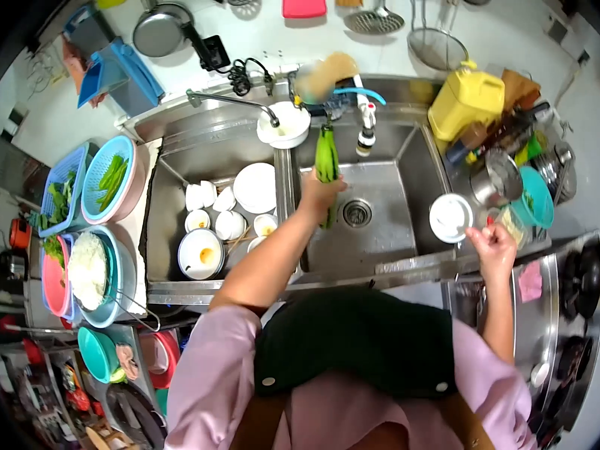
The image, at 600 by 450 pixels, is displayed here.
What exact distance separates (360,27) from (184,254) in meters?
0.935

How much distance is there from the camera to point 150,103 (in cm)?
50.7

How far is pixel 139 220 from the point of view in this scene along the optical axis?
0.638 metres

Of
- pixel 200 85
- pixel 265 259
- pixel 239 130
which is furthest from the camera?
pixel 239 130

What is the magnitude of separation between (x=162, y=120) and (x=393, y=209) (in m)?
0.970

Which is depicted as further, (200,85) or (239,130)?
(239,130)

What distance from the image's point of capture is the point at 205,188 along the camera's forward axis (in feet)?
2.863

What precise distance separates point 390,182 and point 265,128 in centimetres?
56.2

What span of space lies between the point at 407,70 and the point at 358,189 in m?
0.516

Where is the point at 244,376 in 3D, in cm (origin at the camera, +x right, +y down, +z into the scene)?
(-5.4, 14.1, 17.7)

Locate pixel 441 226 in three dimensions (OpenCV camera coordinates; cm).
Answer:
(23.1, 0.1, 32.7)

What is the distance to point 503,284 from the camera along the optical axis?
0.233m

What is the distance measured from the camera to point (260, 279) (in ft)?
1.098

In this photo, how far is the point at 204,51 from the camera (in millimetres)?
416

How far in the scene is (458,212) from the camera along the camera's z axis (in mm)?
313

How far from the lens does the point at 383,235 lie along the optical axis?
860 mm

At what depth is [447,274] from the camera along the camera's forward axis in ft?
1.813

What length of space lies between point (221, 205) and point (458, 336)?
0.890 meters

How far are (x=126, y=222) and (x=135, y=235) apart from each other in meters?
0.082

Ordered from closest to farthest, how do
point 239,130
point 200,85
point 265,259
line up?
1. point 265,259
2. point 200,85
3. point 239,130

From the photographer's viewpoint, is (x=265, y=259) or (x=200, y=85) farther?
(x=200, y=85)

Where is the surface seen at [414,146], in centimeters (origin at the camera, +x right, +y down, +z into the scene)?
(42.2, -29.4, 74.5)
